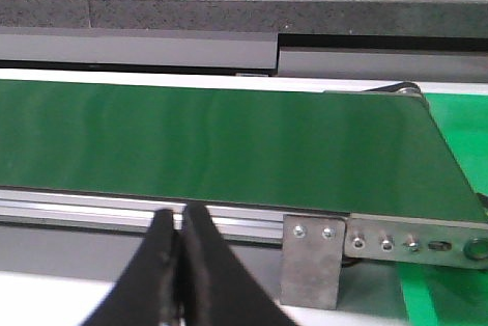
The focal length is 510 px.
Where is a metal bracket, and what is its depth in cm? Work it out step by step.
Pixel: (310, 259)
Edge pixels: (282, 259), (340, 265)
Apparent size = √((340 - 282)² + (265 - 259)²) = 58 px
Physical size ≈ 3.3 cm
Distance = focal length × physical size / apparent size = 510 × 3.3 / 58 = 29.0 cm
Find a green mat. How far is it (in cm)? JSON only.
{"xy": [459, 305], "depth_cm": 31.2}
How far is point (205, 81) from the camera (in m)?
0.61
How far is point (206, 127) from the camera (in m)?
0.38
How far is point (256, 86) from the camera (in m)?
0.60
